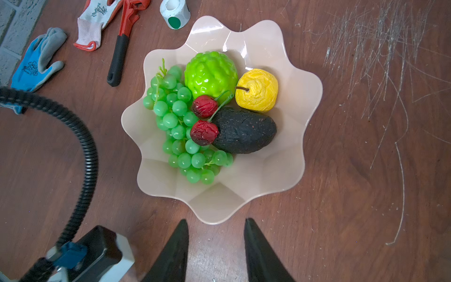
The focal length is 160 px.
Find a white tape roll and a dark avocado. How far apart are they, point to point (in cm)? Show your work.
White tape roll: pixel (174, 11), depth ~ 30.0 cm
Dark avocado: pixel (248, 129), depth ~ 18.4 cm
Gap across the image ~ 24.5 cm
Depth gap = 30.0 - 18.4 = 11.6 cm
Total distance = sqrt(gap across the image**2 + depth gap**2) = sqrt(24.5**2 + 11.6**2) = 27.1 cm
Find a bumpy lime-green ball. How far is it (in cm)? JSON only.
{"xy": [210, 72], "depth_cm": 19.1}
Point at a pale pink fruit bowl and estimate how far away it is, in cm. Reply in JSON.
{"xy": [265, 171], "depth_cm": 19.0}
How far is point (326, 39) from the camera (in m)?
0.25
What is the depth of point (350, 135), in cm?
21.2
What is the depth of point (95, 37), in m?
0.37
